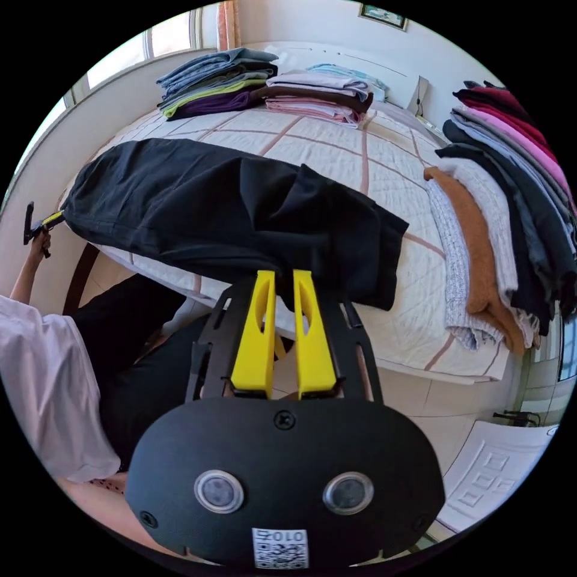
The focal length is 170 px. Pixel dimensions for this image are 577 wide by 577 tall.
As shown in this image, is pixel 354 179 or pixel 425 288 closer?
pixel 425 288

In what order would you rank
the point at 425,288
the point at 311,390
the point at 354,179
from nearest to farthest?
the point at 311,390, the point at 425,288, the point at 354,179

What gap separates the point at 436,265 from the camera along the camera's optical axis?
180mm

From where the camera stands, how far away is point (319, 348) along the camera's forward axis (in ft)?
0.239

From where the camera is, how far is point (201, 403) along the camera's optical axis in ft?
0.155

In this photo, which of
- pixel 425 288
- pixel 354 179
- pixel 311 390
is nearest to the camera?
pixel 311 390

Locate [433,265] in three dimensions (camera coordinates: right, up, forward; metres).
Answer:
(0.203, 0.042, 0.180)

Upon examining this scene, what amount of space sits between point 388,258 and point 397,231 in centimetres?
4.9

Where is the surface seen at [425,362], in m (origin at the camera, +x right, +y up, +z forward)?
(0.207, -0.100, 0.188)

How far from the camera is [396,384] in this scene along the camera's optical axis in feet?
2.349

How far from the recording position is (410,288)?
0.570 feet

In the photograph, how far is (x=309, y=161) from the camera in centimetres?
22.6

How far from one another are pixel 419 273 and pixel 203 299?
0.984 feet

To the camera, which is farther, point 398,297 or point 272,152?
point 272,152

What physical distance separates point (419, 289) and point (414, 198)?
0.623 feet

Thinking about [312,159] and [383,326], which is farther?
[312,159]

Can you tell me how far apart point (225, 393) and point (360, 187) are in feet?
0.954

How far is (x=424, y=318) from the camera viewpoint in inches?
6.66

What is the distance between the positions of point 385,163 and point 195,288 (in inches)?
17.19

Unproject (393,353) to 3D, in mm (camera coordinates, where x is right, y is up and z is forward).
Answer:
(143, -77, 193)

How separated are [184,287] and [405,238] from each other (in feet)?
1.074

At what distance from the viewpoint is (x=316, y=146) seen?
0.808ft

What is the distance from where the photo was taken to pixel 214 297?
220 mm
